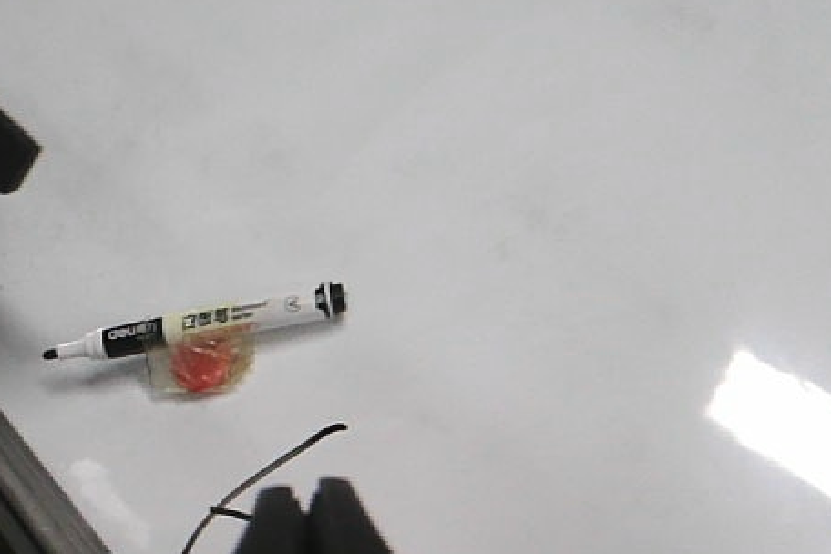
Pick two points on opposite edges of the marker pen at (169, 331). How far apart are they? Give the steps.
True size ≈ 13.8 cm
Opposite edges: (44, 356), (344, 298)
Size in pixels = √((344 − 44)² + (356 − 298)²) = 306 px
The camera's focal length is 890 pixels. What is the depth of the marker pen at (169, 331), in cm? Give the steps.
Distance = focal length × true size / size in pixels = 890 × 13.8 / 306 = 40.1 cm
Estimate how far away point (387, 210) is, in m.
0.41
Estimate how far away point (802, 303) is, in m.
0.33
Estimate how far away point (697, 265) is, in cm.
35.3
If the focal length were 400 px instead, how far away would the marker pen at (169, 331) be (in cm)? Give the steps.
Distance = focal length × true size / size in pixels = 400 × 13.8 / 306 = 18.0 cm
